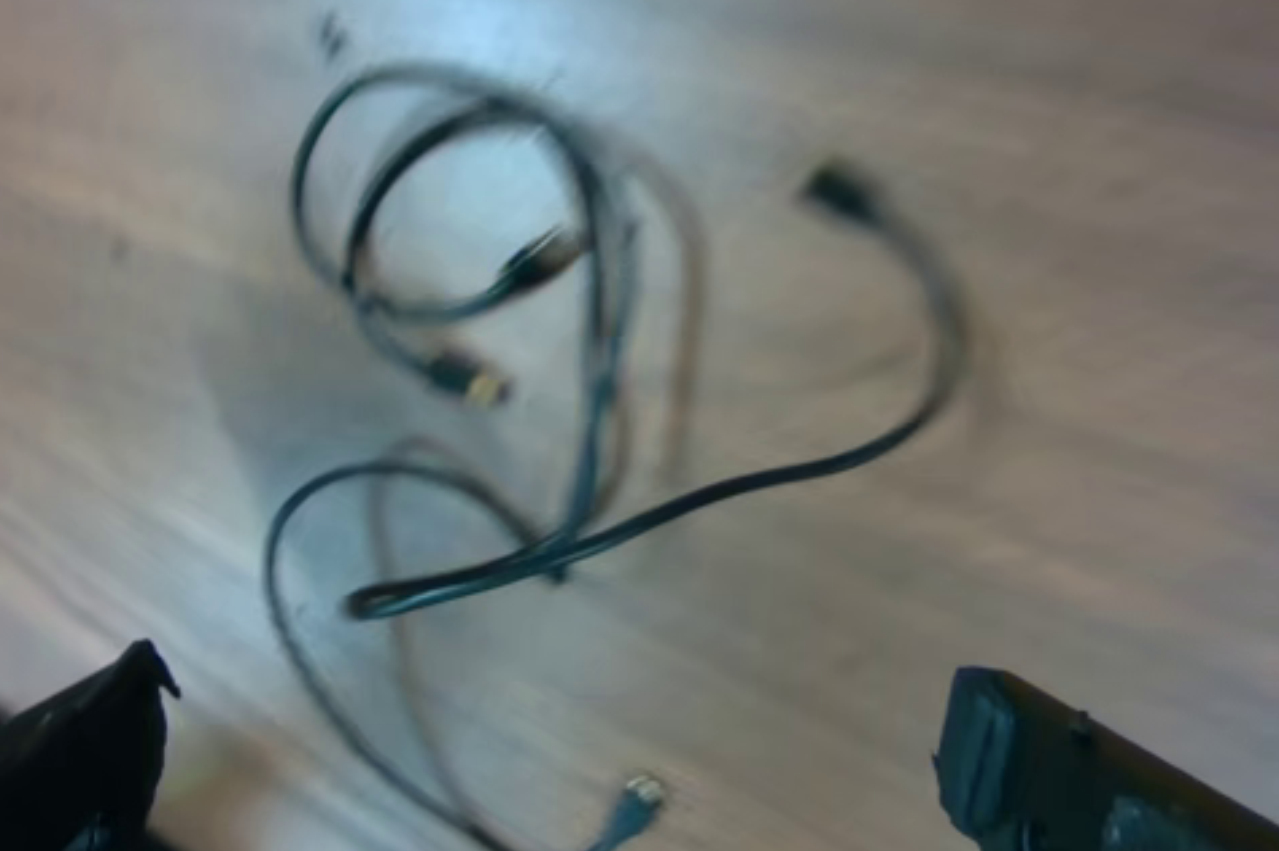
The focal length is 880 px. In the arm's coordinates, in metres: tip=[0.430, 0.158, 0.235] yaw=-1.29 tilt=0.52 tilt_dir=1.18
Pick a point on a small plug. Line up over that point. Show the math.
Small plug: at (456, 372)
Going straight down, the gripper lands at: (842, 415)
Gap right in the image ≈ -0.164 m
Gap up in the image ≈ 0.009 m
Image right, in the arm's axes = (cos(yaw), sin(yaw)) = (cos(-1.29), sin(-1.29)) = (0.277, -0.961)
Image up, in the arm's axes = (-sin(yaw), cos(yaw)) = (0.961, 0.277)
Move = gap right × image right + gap up × image up = -0.164 × (0.277, -0.961) + 0.009 × (0.961, 0.277) = (-0.037, 0.160) m
Target = tip + move = (0.430, 0.158) + (-0.037, 0.160) = (0.393, 0.318) m
Distance to move = √((-0.037)² + 0.160²) = 0.164 m
Already lined up (within 0.02 m)? 0.164 ≥ 0.02, so no
